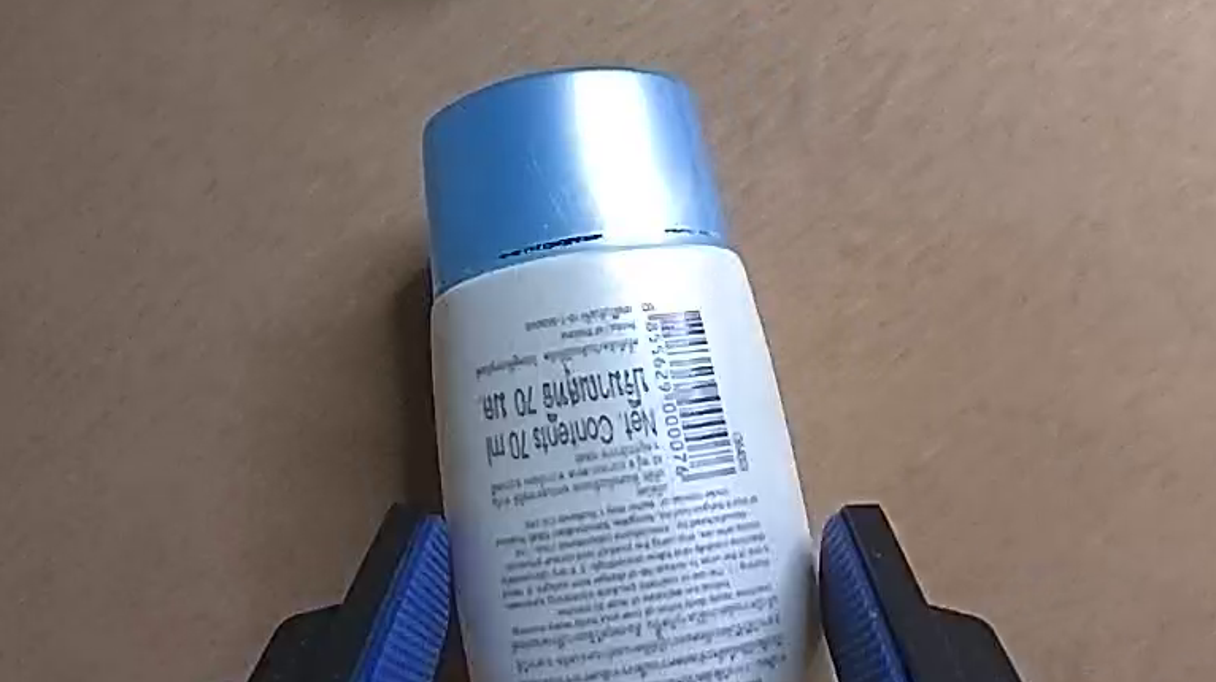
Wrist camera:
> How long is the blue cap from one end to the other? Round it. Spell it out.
Four centimetres.
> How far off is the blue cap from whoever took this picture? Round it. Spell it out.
Thirteen centimetres.
